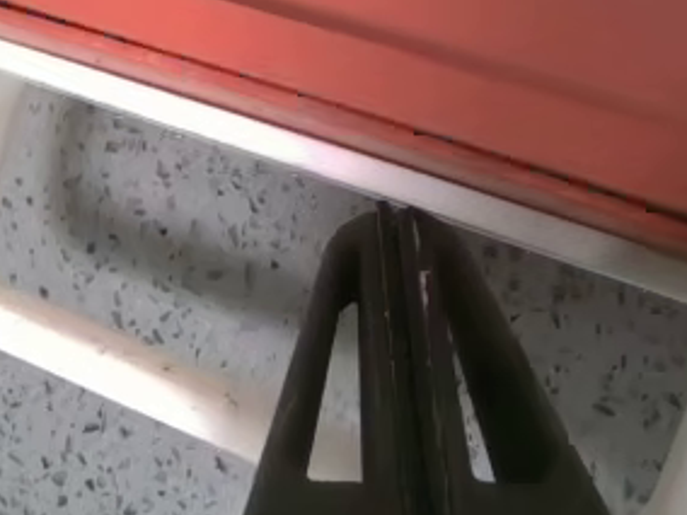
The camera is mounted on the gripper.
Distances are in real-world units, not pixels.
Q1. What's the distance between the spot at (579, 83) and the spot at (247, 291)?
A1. Approximately 104 millimeters.

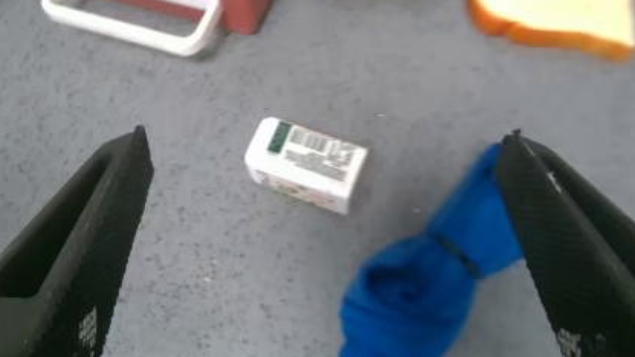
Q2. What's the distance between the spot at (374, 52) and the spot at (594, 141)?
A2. Approximately 185 millimeters.

